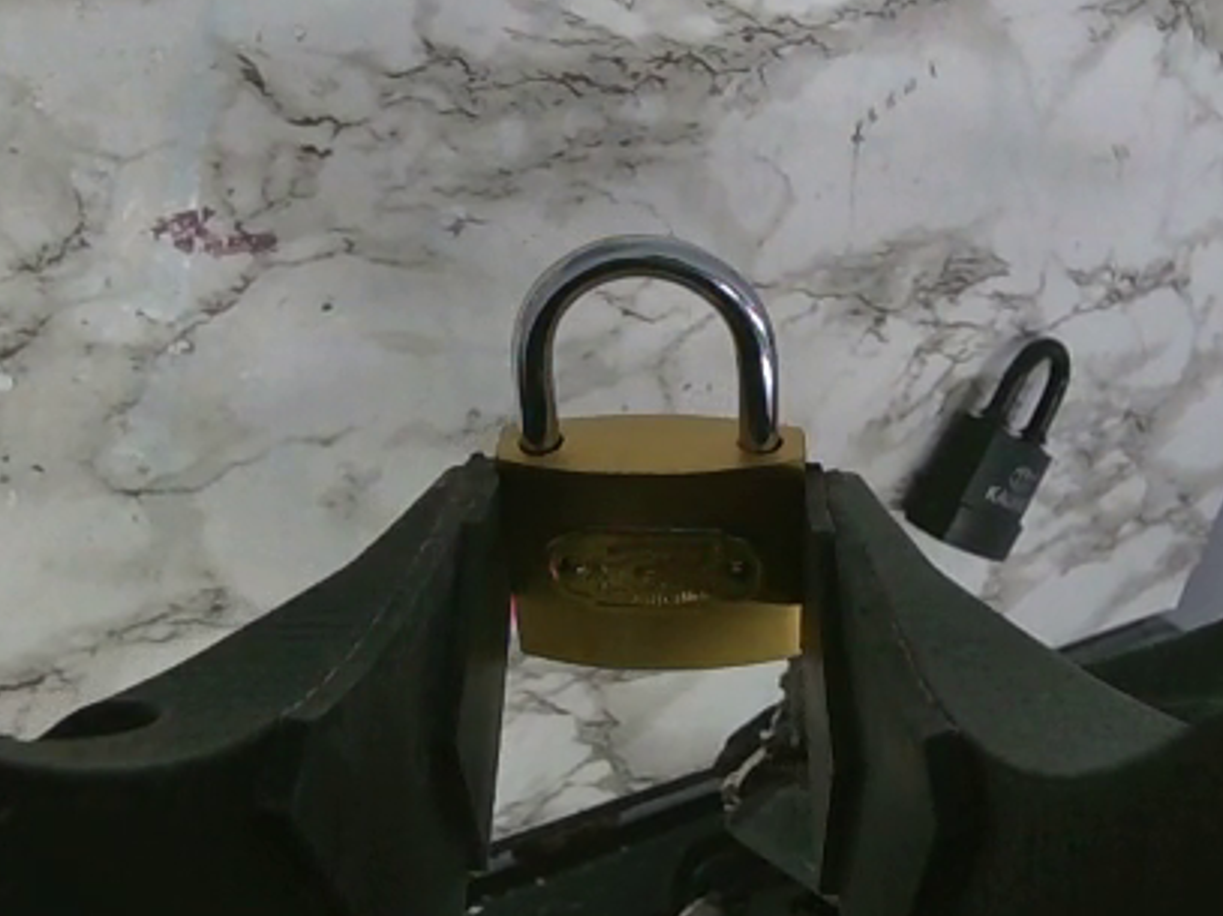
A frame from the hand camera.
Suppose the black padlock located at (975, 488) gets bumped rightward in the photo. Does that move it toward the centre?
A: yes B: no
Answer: B
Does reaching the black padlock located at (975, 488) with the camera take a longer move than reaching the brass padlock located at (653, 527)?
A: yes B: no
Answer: A
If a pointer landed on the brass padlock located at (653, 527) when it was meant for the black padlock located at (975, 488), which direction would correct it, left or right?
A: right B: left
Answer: A
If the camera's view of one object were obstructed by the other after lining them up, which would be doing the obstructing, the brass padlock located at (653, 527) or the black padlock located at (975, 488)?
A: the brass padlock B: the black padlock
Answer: A
